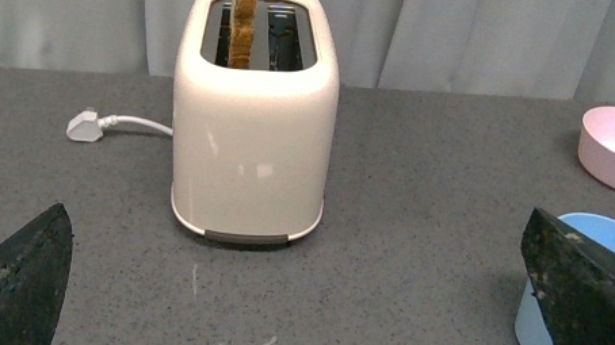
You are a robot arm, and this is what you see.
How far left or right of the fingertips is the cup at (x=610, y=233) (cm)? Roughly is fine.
26 cm right.

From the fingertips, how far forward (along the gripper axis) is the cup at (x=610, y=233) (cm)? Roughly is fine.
Approximately 22 cm.

